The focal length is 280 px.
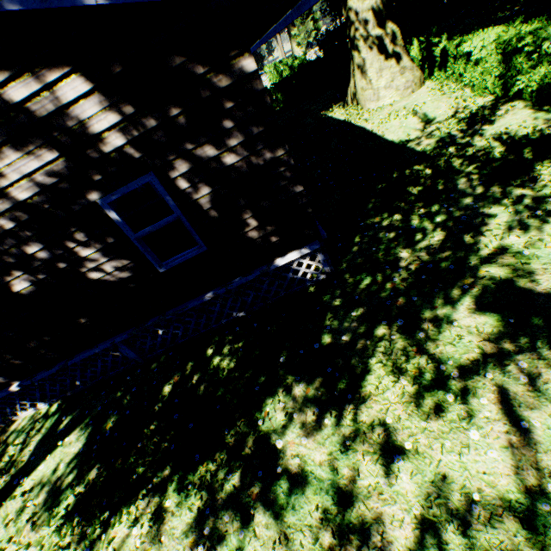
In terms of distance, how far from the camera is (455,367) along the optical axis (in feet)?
12.6

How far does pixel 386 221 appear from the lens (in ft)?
22.4

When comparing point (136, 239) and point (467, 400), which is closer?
point (467, 400)

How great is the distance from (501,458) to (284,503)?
257 centimetres

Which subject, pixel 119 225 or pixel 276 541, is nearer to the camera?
pixel 276 541

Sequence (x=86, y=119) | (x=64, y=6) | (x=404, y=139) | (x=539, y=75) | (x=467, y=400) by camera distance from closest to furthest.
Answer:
(x=64, y=6)
(x=467, y=400)
(x=86, y=119)
(x=539, y=75)
(x=404, y=139)

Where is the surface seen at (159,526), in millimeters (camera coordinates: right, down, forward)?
(-1634, 3541, 3887)

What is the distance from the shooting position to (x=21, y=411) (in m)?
7.04

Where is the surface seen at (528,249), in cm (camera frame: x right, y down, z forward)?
(429, -45, 468)

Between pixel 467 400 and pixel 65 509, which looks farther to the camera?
pixel 65 509

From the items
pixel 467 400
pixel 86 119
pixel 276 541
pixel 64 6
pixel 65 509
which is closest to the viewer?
pixel 64 6

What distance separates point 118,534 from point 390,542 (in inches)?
152

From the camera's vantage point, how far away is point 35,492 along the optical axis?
17.1ft

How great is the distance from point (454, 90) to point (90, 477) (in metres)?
15.4

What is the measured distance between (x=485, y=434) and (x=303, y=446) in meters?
2.24

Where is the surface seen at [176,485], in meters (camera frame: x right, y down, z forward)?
(-1.53, 3.23, 4.24)

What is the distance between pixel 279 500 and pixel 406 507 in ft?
5.02

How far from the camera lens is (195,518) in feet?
12.5

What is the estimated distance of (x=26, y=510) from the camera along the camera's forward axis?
5027mm

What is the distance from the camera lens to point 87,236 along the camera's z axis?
4707mm

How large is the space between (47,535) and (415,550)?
18.4ft

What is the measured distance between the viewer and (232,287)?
5723mm

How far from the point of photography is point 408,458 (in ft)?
10.8
